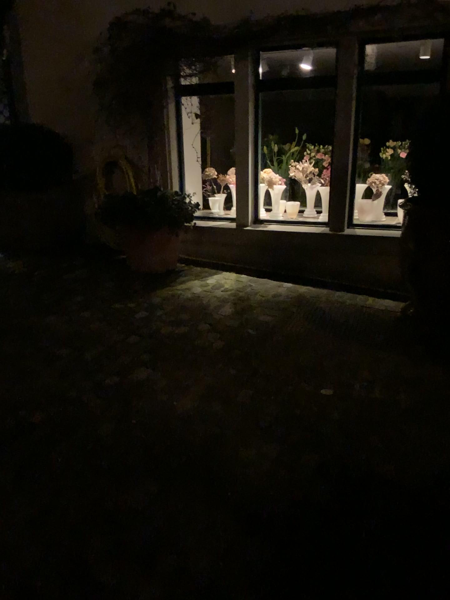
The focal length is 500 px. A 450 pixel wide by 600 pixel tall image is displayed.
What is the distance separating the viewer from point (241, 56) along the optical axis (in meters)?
3.91

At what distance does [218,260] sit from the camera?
14.5 feet

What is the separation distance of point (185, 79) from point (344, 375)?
8.57ft

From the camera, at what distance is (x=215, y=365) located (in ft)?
8.88

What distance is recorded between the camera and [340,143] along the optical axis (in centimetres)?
386

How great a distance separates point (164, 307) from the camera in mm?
3488

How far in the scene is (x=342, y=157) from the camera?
12.7ft

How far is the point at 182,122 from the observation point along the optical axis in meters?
3.97

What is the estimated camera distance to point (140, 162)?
4.53 meters

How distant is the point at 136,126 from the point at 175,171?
0.51 metres

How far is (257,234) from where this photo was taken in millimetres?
4297

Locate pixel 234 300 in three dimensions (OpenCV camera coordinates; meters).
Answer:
(0.08, 0.05, 3.66)

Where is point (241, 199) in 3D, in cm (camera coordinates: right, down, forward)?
(15, -82, 432)

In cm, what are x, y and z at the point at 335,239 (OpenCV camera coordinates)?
(90, -44, 405)
